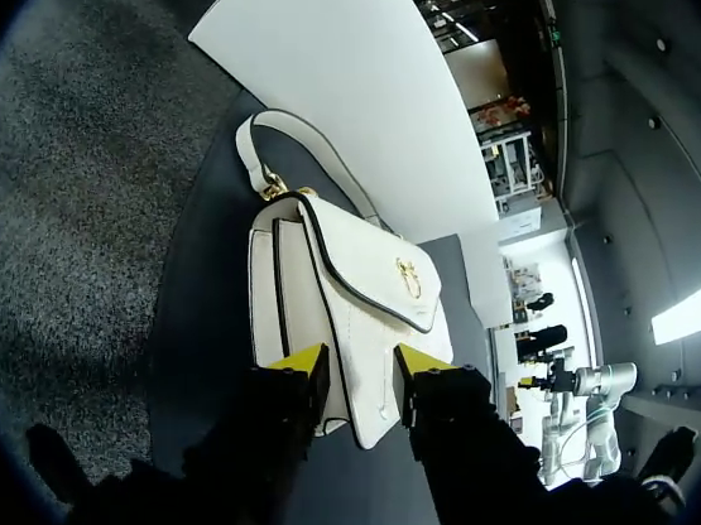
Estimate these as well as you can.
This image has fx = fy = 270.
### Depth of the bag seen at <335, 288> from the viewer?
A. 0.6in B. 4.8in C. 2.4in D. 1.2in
B. 4.8in

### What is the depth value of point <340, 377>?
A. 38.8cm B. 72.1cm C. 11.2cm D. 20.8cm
C. 11.2cm

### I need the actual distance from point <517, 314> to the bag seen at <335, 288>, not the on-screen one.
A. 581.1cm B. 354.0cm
A. 581.1cm

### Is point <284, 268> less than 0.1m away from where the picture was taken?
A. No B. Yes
A. No

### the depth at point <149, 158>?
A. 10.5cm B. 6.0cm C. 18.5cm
A. 10.5cm

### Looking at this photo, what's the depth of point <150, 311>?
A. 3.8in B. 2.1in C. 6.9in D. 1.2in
A. 3.8in

